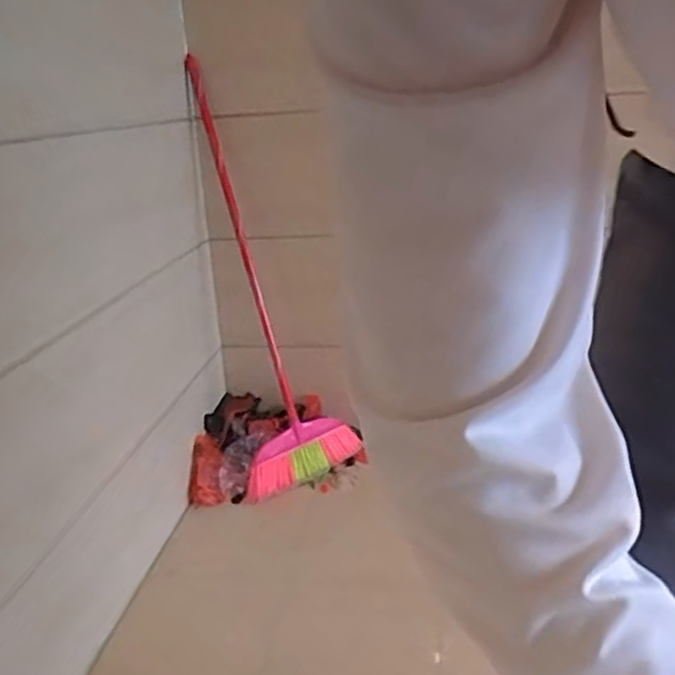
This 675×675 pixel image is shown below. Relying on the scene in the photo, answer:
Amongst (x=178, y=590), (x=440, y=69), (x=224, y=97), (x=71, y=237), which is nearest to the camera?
(x=440, y=69)

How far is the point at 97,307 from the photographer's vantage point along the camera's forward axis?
115.7 centimetres

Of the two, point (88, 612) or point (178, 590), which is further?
point (178, 590)

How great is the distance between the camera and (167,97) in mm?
1334

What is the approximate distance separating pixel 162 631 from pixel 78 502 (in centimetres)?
28.0

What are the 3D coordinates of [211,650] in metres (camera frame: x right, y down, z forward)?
(-0.209, 0.518, 1.104)

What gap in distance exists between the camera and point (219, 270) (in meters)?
1.58

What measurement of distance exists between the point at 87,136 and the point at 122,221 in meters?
0.18

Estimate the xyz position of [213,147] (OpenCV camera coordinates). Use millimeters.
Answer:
(-264, -405, 1423)

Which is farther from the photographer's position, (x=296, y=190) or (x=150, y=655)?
(x=296, y=190)

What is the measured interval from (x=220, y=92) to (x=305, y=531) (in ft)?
3.09

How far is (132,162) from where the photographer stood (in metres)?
1.26

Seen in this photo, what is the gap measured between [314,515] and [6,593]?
65.8 centimetres

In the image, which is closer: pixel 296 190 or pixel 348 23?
pixel 348 23

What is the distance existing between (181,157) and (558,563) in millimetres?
1312

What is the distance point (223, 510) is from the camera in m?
1.45

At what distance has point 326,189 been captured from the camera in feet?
5.50

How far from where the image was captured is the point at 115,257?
123.5 centimetres

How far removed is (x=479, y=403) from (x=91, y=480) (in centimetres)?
99.0

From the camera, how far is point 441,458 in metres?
0.27

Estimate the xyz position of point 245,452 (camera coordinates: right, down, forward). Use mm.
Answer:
(-211, 264, 1529)

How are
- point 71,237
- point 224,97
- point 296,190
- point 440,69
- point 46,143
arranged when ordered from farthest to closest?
1. point 296,190
2. point 224,97
3. point 71,237
4. point 46,143
5. point 440,69

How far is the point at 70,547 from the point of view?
3.452 ft
